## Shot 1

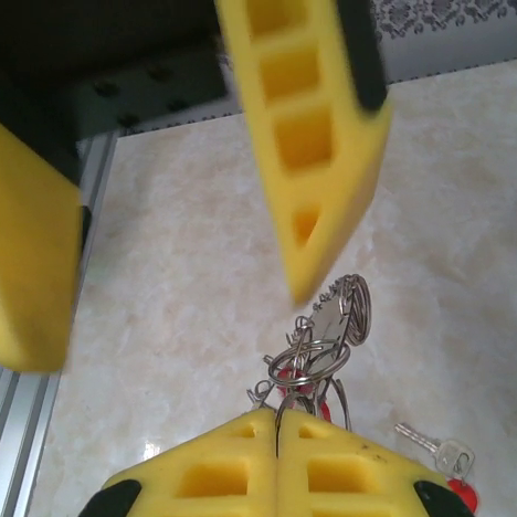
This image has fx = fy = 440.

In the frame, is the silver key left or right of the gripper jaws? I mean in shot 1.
right
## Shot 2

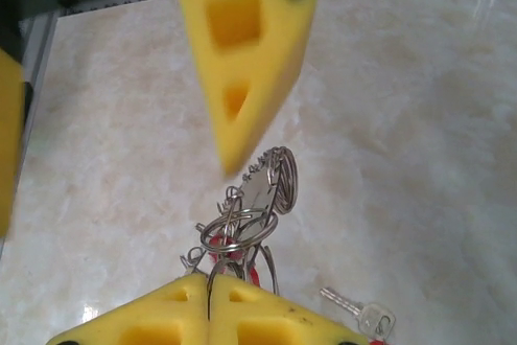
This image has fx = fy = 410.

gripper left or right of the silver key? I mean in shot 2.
left
